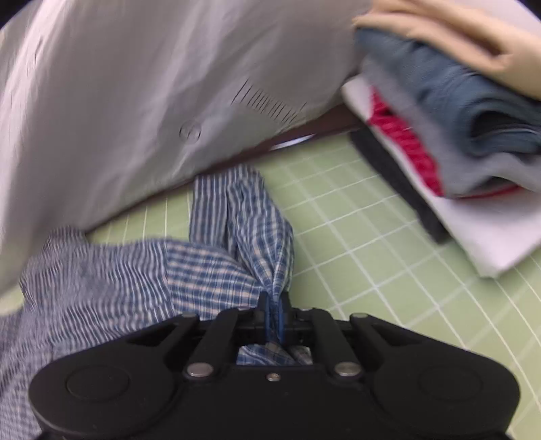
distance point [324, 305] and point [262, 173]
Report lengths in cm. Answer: 25.3 cm.
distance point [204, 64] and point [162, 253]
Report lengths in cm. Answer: 24.0 cm.
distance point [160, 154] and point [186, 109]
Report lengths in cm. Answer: 7.8 cm.
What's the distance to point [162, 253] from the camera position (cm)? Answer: 27.5 cm.
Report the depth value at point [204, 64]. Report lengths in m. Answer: 0.251 m.
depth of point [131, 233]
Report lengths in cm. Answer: 36.5 cm.
